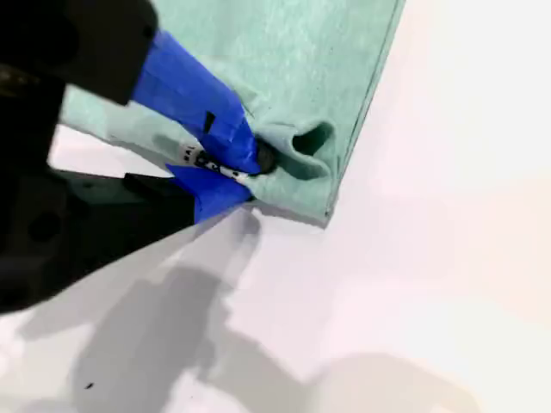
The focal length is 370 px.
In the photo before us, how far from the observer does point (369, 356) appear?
82mm

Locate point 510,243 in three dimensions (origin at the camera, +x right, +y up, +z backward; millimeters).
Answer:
(44, -10, -78)

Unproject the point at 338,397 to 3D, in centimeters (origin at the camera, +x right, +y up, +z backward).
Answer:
(1.0, -4.8, -8.3)

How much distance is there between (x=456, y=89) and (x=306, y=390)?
8.5 cm

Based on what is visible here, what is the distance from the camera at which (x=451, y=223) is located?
3.26 inches

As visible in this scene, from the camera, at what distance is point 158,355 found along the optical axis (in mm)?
103

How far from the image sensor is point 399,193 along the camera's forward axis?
89mm

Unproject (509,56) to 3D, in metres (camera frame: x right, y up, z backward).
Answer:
(0.049, 0.036, -0.087)

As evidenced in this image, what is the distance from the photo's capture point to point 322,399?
0.274 ft

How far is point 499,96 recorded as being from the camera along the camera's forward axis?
0.281 feet

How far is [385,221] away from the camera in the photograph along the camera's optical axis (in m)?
0.09

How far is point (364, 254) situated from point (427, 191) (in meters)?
0.02

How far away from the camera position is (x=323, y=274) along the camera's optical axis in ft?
0.30

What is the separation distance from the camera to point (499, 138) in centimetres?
8.3

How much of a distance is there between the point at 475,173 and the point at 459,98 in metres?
0.02

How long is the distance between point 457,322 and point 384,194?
34mm

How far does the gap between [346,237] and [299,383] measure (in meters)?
0.04

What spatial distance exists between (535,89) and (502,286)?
48mm
